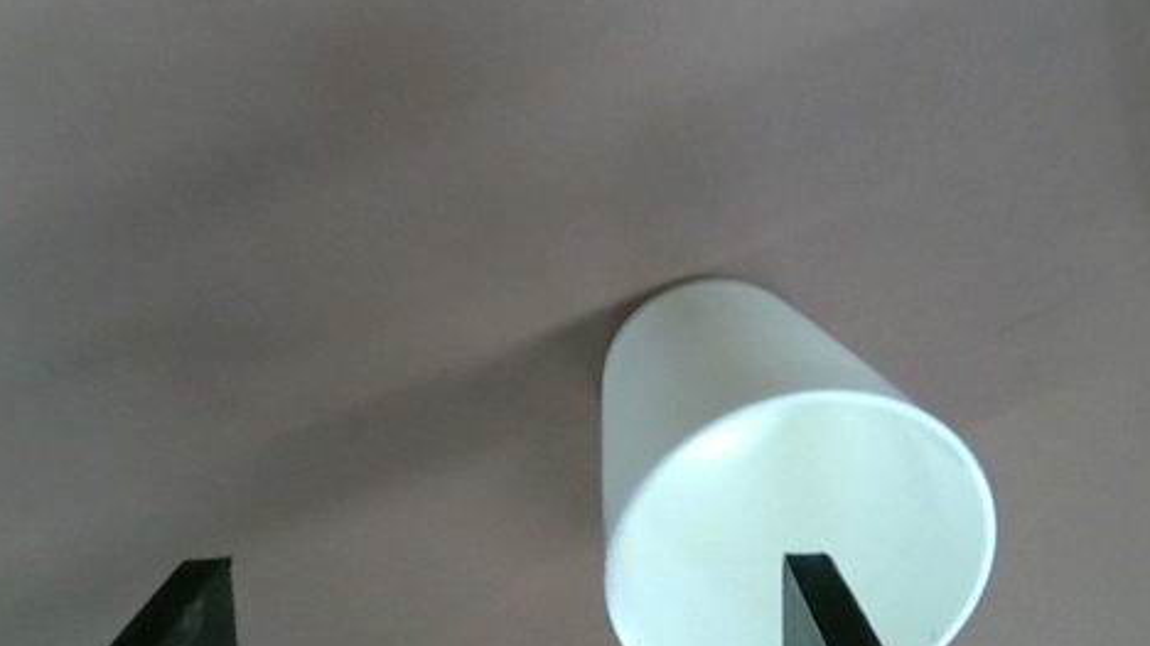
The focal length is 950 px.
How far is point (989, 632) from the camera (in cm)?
30.0
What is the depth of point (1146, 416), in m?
0.28
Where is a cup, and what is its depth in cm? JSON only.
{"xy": [758, 445], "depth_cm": 25.6}
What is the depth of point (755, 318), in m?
0.22
